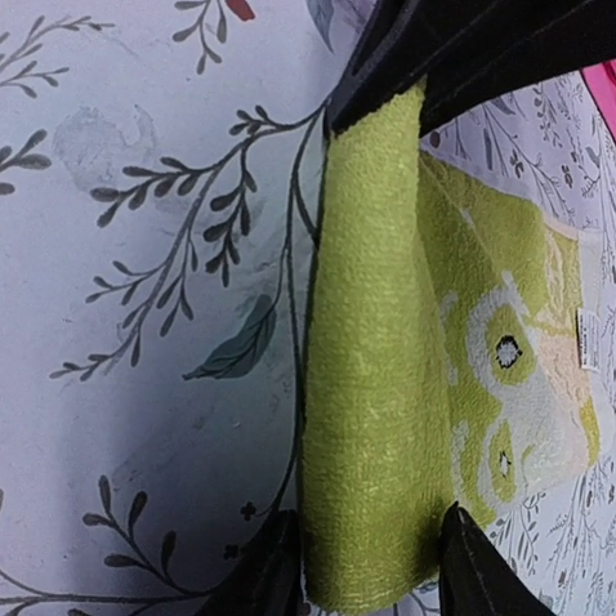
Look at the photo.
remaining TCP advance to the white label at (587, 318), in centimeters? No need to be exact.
About 15 cm.
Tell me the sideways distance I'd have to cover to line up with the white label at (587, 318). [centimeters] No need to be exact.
13 cm right.
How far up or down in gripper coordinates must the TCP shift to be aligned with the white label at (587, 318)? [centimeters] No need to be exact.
2 cm down.
